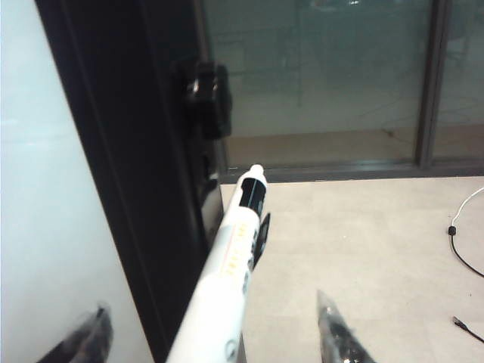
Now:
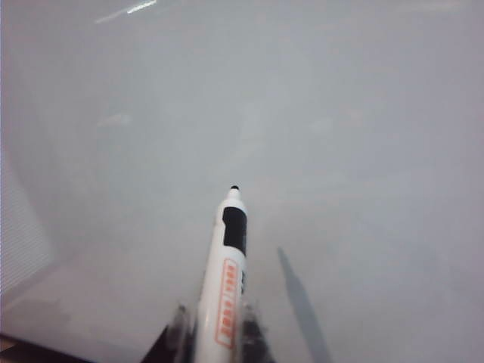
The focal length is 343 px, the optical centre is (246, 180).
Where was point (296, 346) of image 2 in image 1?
out of view
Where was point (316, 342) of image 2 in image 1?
out of view
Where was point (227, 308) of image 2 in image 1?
moved
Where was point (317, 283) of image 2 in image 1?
out of view
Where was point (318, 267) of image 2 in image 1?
out of view
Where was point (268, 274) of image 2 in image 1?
out of view
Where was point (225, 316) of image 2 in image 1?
moved
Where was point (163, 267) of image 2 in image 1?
out of view
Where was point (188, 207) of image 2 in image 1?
out of view
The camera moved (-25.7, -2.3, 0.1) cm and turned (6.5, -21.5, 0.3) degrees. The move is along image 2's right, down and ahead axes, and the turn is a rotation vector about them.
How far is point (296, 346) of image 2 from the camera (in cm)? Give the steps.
Match in image 1: out of view, so can't triangulate
Estimated depth ≈ 28.8 cm
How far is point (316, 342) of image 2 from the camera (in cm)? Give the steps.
Match in image 1: out of view, so can't triangulate
Estimated depth ≈ 27.6 cm
